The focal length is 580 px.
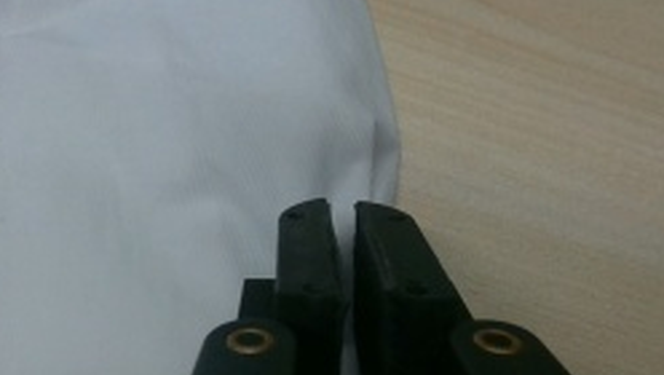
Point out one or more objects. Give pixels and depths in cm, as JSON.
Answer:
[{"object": "outstretched sleeve", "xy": [127, 183], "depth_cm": 10.4}]

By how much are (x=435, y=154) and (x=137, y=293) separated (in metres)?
0.067

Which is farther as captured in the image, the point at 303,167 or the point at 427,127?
the point at 427,127

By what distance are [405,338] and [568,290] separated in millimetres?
52

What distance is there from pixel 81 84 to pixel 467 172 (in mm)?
82

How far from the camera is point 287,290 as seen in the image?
0.077 meters

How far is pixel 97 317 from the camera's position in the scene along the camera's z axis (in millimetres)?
93

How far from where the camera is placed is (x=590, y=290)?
0.113 meters

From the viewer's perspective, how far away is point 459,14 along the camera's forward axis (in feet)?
0.459

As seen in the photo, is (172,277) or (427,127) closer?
(172,277)

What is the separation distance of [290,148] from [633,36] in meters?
0.086

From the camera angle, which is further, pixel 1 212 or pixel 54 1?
pixel 54 1

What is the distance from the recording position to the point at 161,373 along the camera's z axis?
0.294 feet

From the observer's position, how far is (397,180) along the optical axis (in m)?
0.119

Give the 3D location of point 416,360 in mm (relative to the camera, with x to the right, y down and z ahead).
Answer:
(11, 23, 76)

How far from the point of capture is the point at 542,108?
130 millimetres

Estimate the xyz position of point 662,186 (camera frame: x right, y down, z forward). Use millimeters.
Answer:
(67, 0, 123)

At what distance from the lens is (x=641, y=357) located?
0.109m
